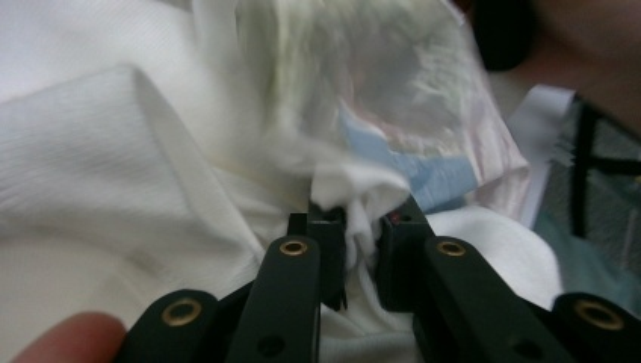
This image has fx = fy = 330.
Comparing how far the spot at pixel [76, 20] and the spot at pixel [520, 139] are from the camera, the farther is the spot at pixel [520, 139].
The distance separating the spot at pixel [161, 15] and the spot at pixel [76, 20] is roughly 4.2 cm.
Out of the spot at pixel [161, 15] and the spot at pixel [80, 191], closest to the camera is the spot at pixel [80, 191].
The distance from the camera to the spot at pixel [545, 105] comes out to 24.6 cm.
